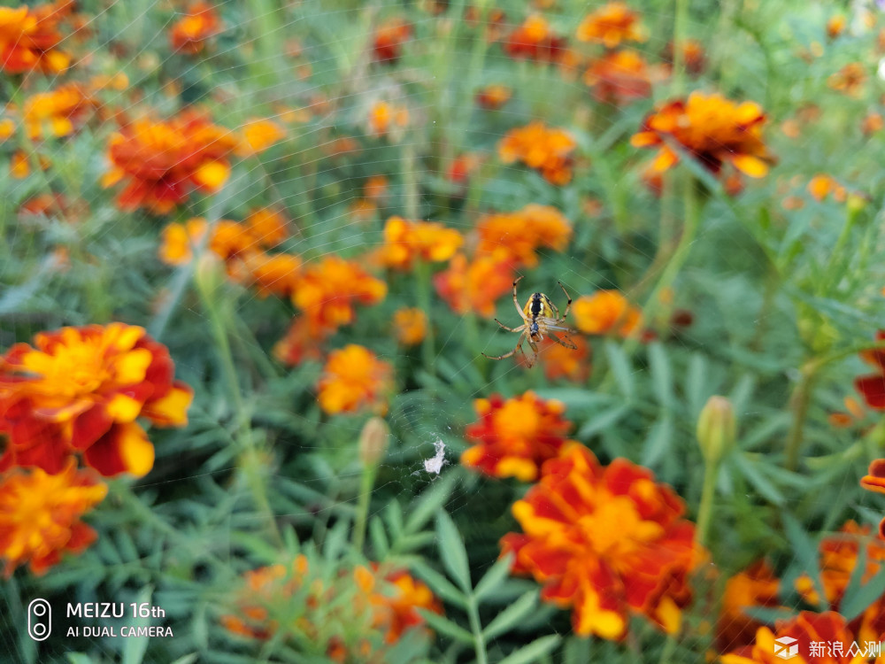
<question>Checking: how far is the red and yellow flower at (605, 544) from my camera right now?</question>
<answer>About 18.5 cm.</answer>
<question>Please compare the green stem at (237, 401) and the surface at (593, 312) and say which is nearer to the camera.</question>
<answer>The green stem at (237, 401), it seems.</answer>
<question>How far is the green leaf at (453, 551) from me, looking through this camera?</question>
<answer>I'd estimate 18.2 cm.</answer>
